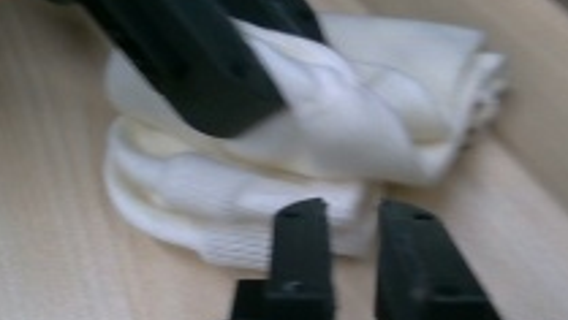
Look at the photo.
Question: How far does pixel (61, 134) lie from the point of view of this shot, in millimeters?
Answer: 173 millimeters.

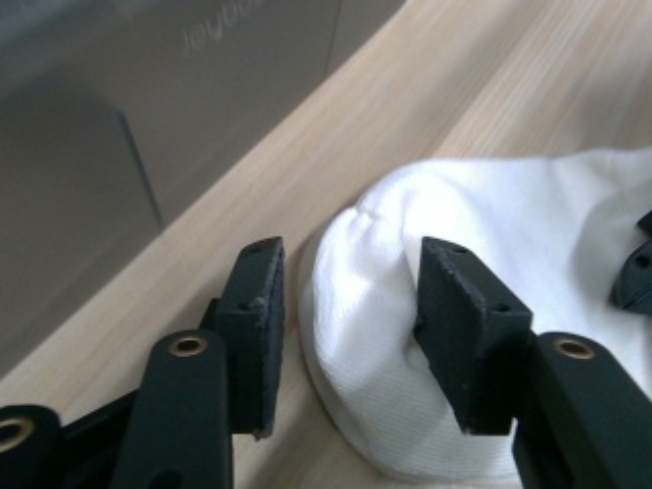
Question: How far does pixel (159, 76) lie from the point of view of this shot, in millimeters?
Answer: 79 millimeters.

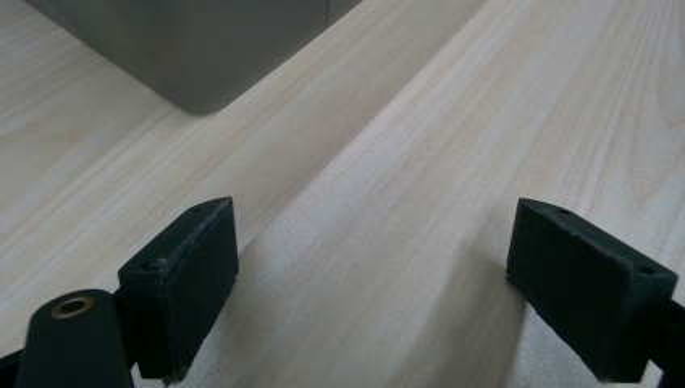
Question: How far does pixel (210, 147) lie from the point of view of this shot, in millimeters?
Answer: 125 millimeters.

